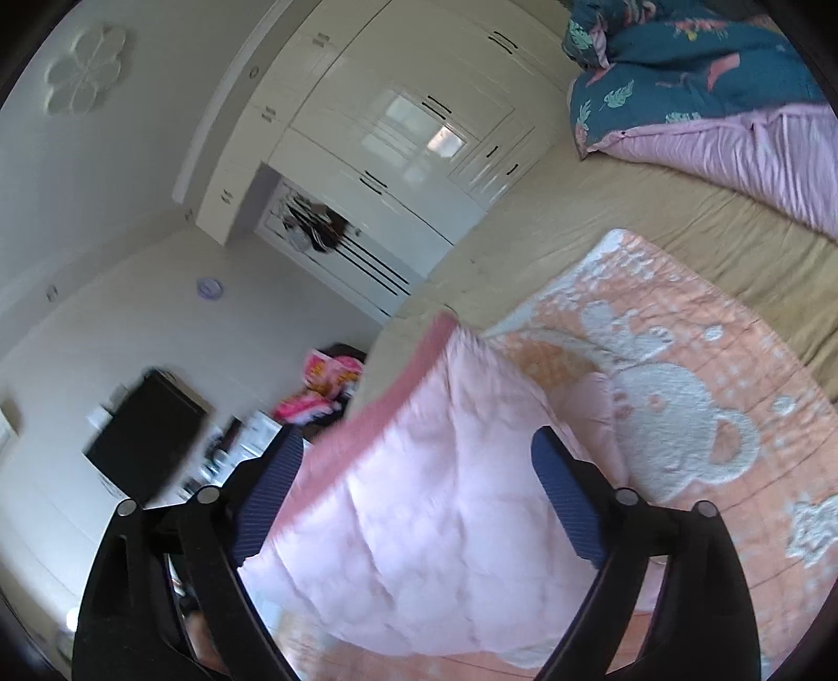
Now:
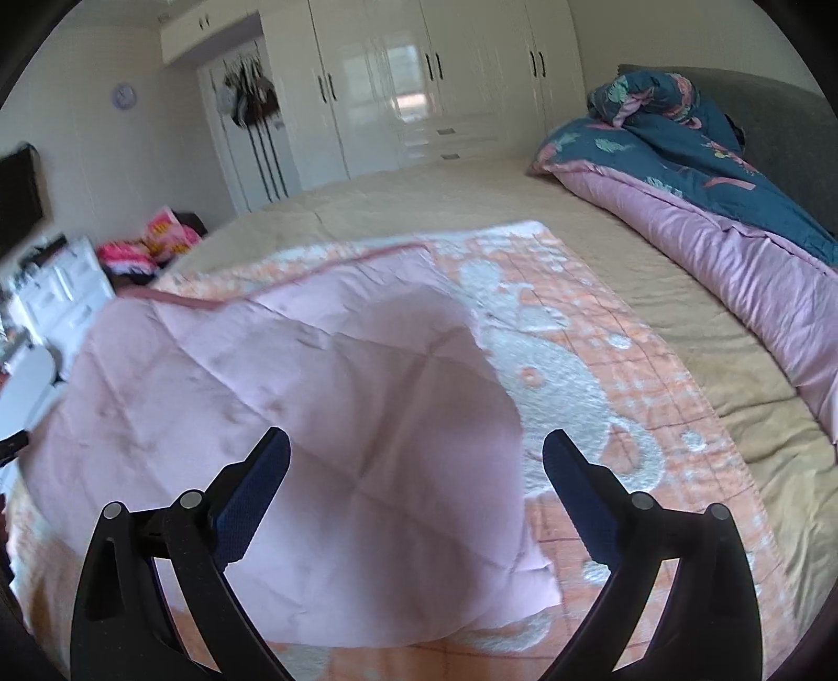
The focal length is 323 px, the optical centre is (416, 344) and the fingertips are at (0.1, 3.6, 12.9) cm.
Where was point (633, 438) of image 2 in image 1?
[734, 426]
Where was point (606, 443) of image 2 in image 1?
[714, 440]
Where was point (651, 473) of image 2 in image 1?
[748, 454]
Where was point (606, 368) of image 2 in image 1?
[708, 367]
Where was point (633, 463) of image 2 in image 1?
[735, 450]
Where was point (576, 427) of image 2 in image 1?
[692, 435]
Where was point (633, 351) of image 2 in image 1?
[725, 337]
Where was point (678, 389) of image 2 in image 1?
[767, 357]
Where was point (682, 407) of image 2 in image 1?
[772, 375]
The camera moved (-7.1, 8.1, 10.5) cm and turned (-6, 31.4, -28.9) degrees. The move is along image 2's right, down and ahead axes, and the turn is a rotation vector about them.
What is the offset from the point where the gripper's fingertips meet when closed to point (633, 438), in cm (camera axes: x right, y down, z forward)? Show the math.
Same point in image 1: (734, 426)
Lens distortion: too large to triangulate
Depth by eye ~ 19.8 cm
Right of the camera ~ 16.7 cm
Down from the camera ~ 7.3 cm
Offset = (right, down, depth) - fingertips = (16.7, 7.3, 19.8) - (0.1, 3.6, 12.9) = (16.6, 3.7, 6.9) cm
Would the fingertips close on that exact spot? no
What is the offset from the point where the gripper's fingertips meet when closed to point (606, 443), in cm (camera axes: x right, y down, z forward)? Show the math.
Same point in image 1: (714, 440)
Lens distortion: too large to triangulate
Depth by eye ~ 20.1 cm
Right of the camera ~ 14.1 cm
Down from the camera ~ 7.4 cm
Offset = (right, down, depth) - fingertips = (14.1, 7.4, 20.1) - (0.1, 3.6, 12.9) = (14.0, 3.8, 7.2) cm
Would the fingertips close on that exact spot? no
